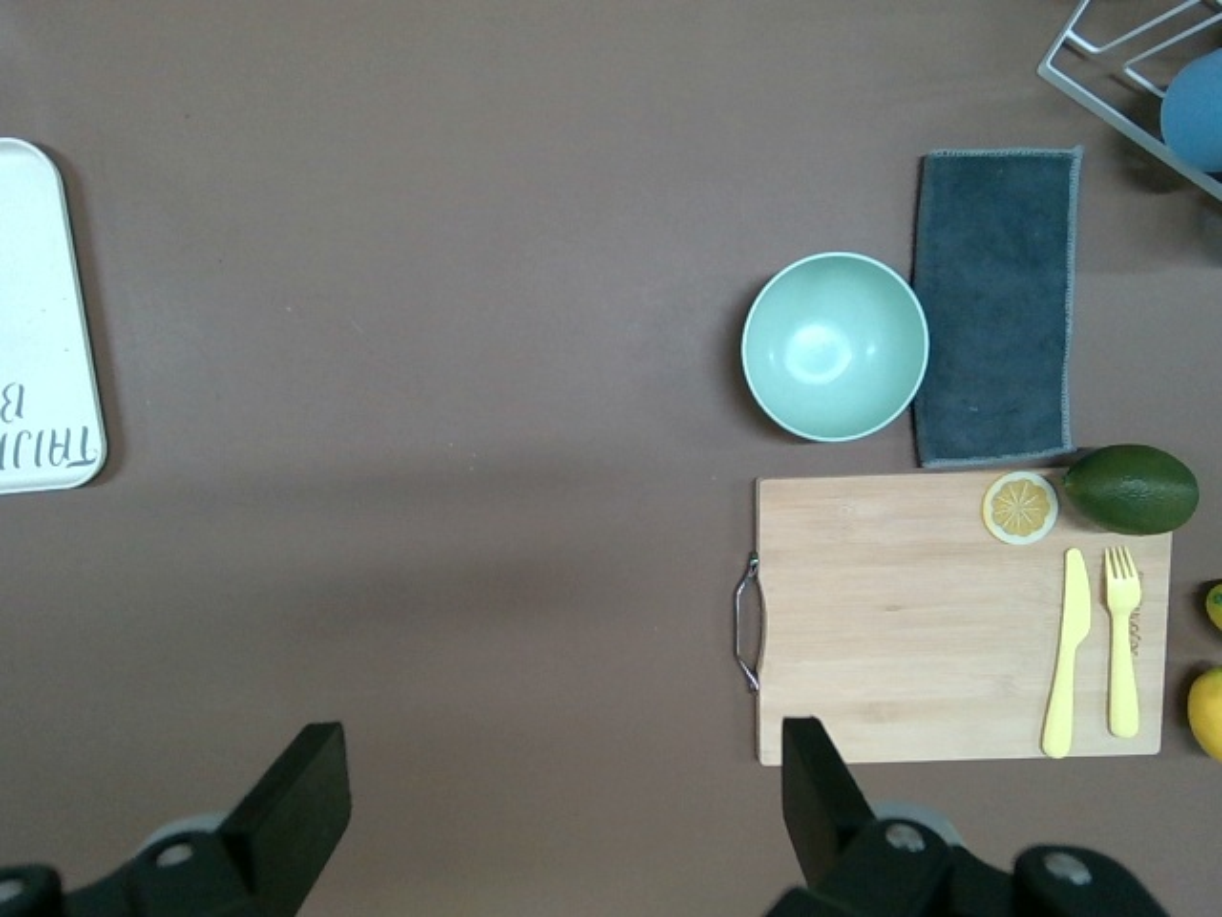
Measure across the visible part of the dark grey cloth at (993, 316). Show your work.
Actual size ~ 23.8 cm
Edges: (990, 463), (998, 149)
Apparent size = sqrt((998 - 990)**2 + (463 - 149)**2) = 314 px
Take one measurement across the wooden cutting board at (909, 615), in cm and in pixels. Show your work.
Actual size ~ 32.4 cm
Edges: (764, 618), (1165, 612)
Apparent size = sqrt((1165 - 764)**2 + (618 - 612)**2) = 401 px
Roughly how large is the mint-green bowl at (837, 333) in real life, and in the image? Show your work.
Actual size ~ 13.4 cm
Edges: (769, 414), (902, 280)
Apparent size = sqrt((902 - 769)**2 + (414 - 280)**2) = 189 px
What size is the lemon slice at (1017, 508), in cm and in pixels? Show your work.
Actual size ~ 5.8 cm
Edges: (982, 508), (1056, 508)
Apparent size = 1056 - 982 = 74 px
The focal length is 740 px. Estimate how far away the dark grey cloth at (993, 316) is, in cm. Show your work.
Distance from the camera = focal length * actual size / apparent size = 740 * 23.8 / 314 = 56.1 cm
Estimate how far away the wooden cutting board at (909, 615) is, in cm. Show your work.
Distance from the camera = focal length * actual size / apparent size = 740 * 32.4 / 401 = 59.8 cm
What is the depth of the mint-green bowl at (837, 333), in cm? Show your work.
Distance from the camera = focal length * actual size / apparent size = 740 * 13.4 / 189 = 52.5 cm
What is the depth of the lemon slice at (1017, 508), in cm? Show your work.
Distance from the camera = focal length * actual size / apparent size = 740 * 5.8 / 74 = 58.0 cm
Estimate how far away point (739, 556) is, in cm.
59.2
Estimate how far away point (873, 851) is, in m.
0.101
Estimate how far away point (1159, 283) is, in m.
0.567
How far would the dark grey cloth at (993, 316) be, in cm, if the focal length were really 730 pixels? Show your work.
Distance from the camera = focal length * actual size / apparent size = 730 * 23.8 / 314 = 55.3 cm
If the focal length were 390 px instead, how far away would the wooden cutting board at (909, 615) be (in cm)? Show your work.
Distance from the camera = focal length * actual size / apparent size = 390 * 32.4 / 401 = 31.5 cm
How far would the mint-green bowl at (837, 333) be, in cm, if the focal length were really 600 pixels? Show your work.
Distance from the camera = focal length * actual size / apparent size = 600 * 13.4 / 189 = 42.5 cm
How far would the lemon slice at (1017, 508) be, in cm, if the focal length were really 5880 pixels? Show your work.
Distance from the camera = focal length * actual size / apparent size = 5880 * 5.8 / 74 = 460.9 cm
